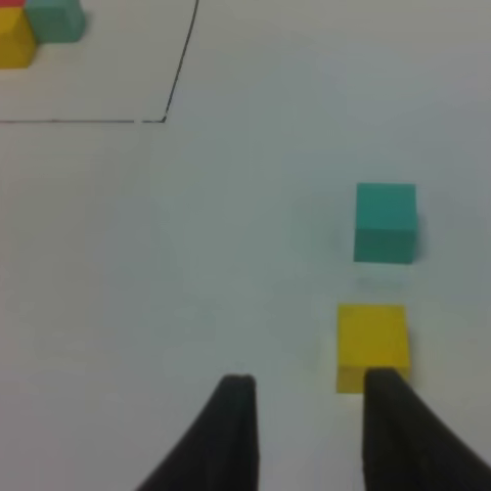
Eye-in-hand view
To reach the horizontal middle of the picture, the yellow cube at column 373, row 331 must slide left.
Toward the teal cube at column 387, row 207, the yellow cube at column 373, row 331 must move in the image in this vertical direction: up.
